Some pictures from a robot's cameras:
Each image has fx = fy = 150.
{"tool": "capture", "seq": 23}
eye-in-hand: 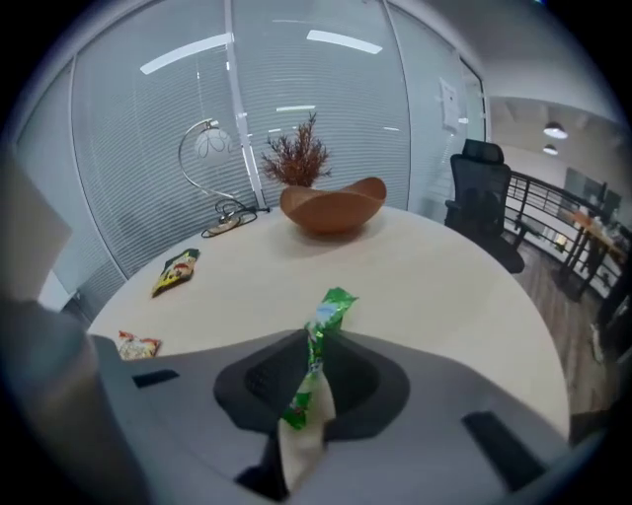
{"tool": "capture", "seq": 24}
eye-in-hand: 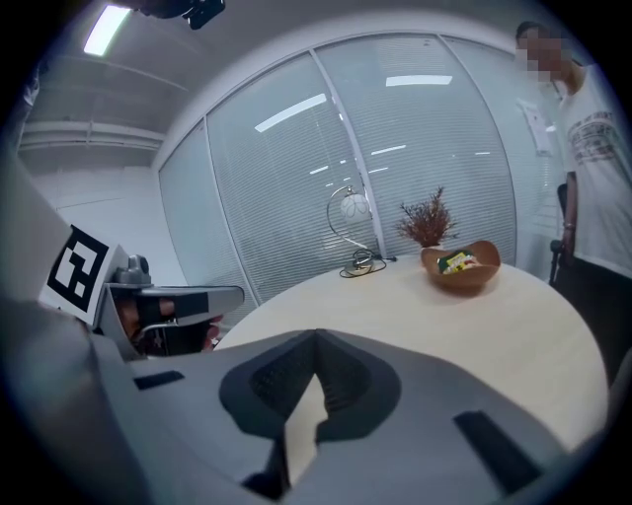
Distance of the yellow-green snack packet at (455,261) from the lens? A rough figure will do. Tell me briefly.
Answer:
378 mm, roughly.
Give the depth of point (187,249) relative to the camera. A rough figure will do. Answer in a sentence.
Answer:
Its depth is about 1320 mm.
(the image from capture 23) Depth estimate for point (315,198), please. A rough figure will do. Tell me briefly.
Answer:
201 mm or so.
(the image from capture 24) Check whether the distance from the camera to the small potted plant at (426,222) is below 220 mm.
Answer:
no
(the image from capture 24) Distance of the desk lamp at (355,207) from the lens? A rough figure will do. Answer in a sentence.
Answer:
The depth is 591 mm.
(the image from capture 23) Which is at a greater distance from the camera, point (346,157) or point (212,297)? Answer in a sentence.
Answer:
Point (346,157) is more distant.
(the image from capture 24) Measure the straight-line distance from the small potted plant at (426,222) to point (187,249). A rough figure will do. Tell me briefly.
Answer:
Just about 1985 mm.
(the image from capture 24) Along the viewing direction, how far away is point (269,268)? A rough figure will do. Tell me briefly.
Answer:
Roughly 1104 mm from the viewpoint.
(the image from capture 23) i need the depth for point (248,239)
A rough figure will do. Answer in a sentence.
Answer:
I'd say 372 mm.
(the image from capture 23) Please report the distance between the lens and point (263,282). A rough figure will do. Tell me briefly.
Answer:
214 mm.
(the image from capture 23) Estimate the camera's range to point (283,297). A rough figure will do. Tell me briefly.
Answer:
Somewhere near 184 mm.
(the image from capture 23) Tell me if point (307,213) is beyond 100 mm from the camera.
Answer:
yes
